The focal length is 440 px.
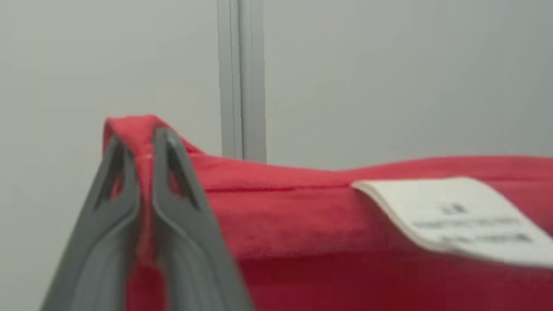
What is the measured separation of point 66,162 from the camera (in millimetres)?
559

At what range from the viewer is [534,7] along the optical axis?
806mm

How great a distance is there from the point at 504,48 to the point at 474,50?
0.053m

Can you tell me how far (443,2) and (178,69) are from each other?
42.9 centimetres

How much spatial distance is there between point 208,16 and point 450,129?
42.3cm

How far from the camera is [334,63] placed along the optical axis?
704 millimetres

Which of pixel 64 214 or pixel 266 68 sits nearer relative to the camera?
pixel 64 214

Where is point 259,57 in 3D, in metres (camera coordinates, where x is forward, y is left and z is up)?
(0.657, 0.023, 0.143)

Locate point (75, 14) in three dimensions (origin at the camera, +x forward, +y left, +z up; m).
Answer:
(0.541, 0.264, 0.188)

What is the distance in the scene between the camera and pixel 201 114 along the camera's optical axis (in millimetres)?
629

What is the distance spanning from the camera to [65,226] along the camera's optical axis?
0.567 metres

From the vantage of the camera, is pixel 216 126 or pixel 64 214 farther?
pixel 216 126

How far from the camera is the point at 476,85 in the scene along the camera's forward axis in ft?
2.592

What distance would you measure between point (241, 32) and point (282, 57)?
0.072 m

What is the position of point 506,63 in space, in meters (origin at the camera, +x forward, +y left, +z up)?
(0.803, -0.357, 0.149)

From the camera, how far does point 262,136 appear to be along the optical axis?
67.4 centimetres

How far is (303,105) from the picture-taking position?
694 mm

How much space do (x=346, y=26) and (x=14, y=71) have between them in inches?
19.25

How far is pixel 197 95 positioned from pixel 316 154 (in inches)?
8.05

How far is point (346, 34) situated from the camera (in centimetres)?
70.5
